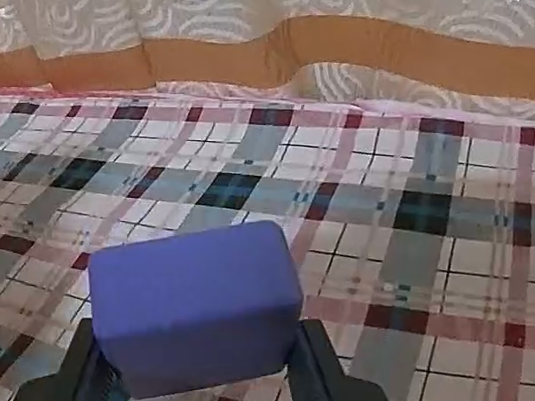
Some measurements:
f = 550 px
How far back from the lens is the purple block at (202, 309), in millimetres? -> 97 mm
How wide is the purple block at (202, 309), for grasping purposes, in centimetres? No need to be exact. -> 4 cm
